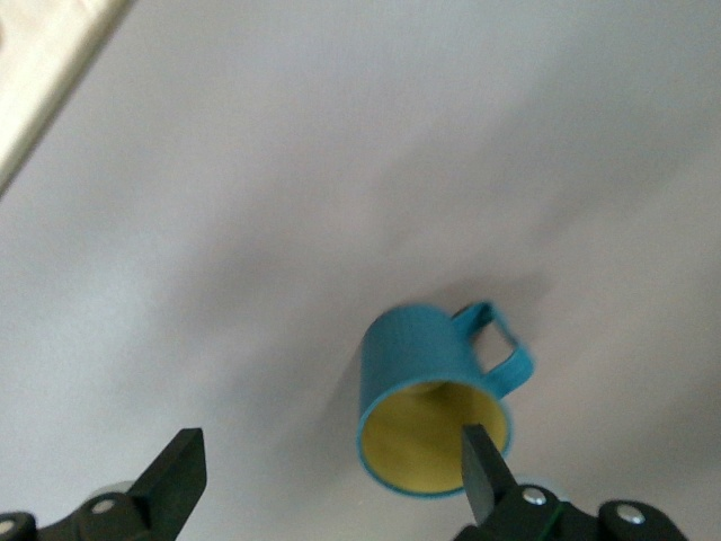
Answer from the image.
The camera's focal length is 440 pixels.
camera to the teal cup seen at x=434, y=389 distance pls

approx. 30.7 cm

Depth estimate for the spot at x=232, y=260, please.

approx. 29.1 cm

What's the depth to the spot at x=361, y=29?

approx. 24.9 cm

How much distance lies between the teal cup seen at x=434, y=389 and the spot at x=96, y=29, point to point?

approx. 30.0 cm

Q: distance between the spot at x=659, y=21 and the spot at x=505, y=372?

approx. 21.9 cm

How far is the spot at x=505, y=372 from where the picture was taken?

approx. 22.6 cm

